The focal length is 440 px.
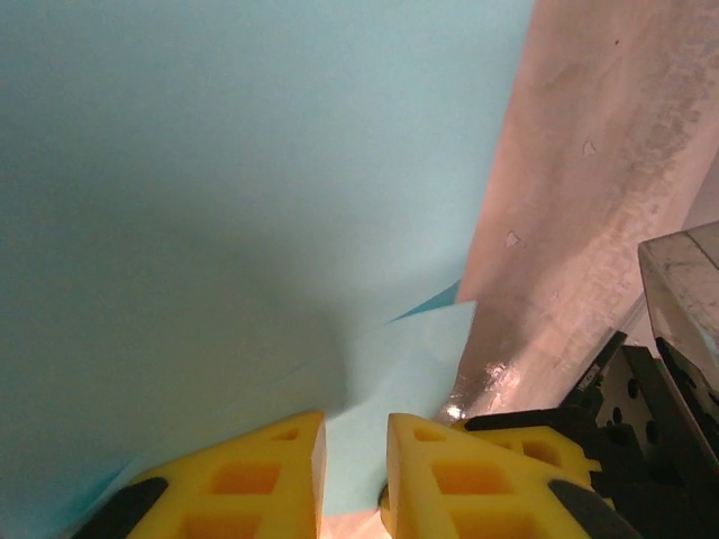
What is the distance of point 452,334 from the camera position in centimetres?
13.0

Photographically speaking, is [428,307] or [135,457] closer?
[135,457]

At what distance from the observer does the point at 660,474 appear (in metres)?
0.120

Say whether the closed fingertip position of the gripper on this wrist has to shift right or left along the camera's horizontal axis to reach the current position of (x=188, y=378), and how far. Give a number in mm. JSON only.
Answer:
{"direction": "left", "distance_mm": 25}

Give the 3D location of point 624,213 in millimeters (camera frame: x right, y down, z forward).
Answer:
(152, -33, 245)

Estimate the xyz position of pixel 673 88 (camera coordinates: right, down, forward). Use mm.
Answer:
(157, -90, 213)

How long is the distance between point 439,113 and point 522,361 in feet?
0.514

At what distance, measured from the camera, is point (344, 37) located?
0.061 metres

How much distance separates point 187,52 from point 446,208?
0.066 m

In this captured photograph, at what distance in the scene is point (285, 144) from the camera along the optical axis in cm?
6.1

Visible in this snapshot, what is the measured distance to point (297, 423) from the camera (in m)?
0.084

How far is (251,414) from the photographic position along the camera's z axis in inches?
3.10

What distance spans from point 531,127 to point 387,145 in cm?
5.9

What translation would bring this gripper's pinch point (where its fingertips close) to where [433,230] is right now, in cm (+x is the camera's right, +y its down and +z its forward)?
(1.7, -4.4, 0.6)

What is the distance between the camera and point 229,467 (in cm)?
7.1

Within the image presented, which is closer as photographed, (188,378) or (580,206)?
(188,378)

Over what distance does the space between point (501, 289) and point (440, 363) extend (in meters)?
0.036

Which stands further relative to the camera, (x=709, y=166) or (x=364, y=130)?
(x=709, y=166)

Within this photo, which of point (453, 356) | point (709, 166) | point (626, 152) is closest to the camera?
point (453, 356)

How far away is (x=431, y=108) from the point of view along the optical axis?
8.2 centimetres

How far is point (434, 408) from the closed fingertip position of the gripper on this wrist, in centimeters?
5.8

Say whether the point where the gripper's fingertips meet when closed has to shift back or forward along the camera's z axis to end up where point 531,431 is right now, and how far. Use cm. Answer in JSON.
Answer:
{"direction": "forward", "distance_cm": 4.2}

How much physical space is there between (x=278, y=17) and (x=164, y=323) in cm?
4.1

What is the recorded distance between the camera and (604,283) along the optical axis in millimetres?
286

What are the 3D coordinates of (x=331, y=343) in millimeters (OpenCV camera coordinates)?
(-4, 14, 88)

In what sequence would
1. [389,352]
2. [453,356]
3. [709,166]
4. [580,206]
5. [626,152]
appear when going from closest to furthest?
[389,352], [453,356], [580,206], [626,152], [709,166]

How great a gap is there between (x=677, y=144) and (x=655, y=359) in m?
0.212
